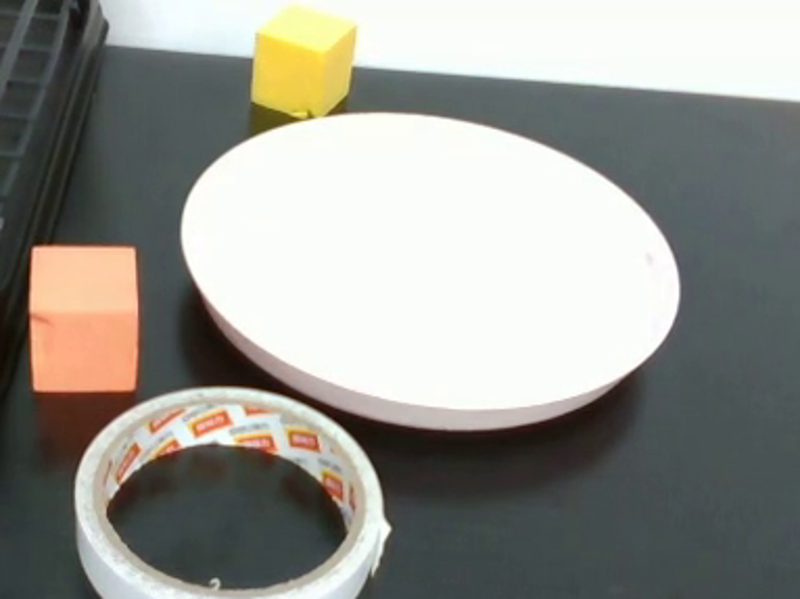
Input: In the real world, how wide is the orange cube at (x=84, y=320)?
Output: Approx. 3.6 cm.
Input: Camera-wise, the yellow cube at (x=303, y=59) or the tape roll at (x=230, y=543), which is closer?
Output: The tape roll.
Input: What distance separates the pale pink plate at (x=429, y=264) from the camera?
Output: Approx. 52.2 cm.
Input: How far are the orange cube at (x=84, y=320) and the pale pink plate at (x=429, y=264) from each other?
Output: Approx. 16.6 cm.
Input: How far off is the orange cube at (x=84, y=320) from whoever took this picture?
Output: Approx. 42.3 cm.
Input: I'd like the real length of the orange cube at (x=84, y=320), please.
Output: Approx. 5.2 cm.
